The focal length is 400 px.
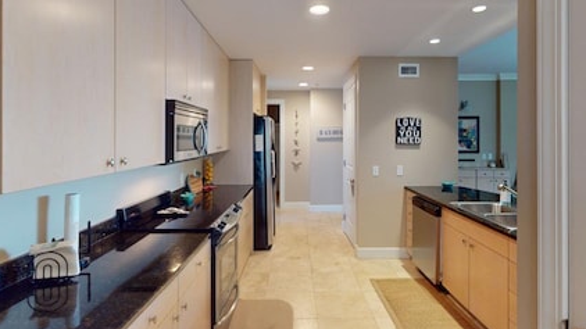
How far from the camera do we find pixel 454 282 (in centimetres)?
349

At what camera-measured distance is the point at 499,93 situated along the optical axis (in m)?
7.81

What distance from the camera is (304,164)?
9.01 m

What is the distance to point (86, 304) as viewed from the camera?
141 centimetres

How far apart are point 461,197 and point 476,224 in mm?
1052

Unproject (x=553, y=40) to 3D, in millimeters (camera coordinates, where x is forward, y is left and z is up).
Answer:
(1063, -679, 320)

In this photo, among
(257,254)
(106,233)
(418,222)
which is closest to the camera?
(106,233)

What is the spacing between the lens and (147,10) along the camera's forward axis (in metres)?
2.35

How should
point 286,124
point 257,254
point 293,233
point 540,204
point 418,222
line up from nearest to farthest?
1. point 540,204
2. point 418,222
3. point 257,254
4. point 293,233
5. point 286,124

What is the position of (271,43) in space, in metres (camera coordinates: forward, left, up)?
(4.43, 0.23, 1.30)

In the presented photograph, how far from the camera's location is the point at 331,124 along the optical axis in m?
8.67

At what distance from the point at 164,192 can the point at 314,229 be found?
378cm

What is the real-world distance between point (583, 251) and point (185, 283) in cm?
172

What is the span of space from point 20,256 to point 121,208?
0.94 meters

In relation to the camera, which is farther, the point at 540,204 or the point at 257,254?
the point at 257,254

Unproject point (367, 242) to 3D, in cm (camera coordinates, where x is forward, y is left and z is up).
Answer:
(510, -95, -100)

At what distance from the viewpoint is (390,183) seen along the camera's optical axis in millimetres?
5117

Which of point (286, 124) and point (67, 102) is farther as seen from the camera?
point (286, 124)

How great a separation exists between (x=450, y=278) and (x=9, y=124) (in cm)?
349

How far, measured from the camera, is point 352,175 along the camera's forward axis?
5.67 metres

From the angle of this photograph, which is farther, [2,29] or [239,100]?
[239,100]

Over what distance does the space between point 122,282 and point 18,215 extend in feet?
1.70

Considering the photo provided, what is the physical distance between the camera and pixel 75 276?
1687 millimetres
